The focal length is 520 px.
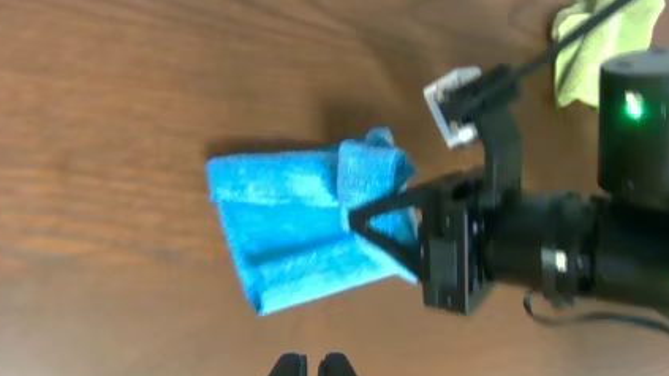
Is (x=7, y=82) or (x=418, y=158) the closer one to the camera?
(x=7, y=82)

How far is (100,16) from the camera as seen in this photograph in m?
0.40

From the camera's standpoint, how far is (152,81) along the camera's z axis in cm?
40.8

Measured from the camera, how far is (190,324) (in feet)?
1.27

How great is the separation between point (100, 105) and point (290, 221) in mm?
173

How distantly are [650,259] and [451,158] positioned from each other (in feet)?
0.93

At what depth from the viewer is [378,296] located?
1.503 ft

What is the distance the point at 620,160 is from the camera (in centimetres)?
23.2

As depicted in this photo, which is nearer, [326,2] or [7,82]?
[7,82]

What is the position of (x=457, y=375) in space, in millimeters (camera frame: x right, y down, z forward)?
(114, 174, 478)

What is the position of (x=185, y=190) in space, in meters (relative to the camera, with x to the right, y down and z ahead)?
(-0.119, 0.002, 0.404)

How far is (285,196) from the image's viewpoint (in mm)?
404

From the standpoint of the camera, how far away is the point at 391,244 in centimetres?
34.1

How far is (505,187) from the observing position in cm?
29.3

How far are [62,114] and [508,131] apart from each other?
0.31 meters

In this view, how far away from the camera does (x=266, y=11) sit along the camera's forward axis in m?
0.46

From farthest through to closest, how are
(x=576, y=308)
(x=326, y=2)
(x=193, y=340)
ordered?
(x=576, y=308)
(x=326, y=2)
(x=193, y=340)

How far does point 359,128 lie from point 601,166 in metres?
0.26

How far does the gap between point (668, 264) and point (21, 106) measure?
41.2 cm

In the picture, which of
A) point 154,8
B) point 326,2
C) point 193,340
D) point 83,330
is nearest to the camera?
point 83,330

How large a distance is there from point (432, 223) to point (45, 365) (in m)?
0.28

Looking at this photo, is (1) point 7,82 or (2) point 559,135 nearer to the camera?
(1) point 7,82

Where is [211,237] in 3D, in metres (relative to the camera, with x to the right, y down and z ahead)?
(-0.099, 0.040, 0.406)
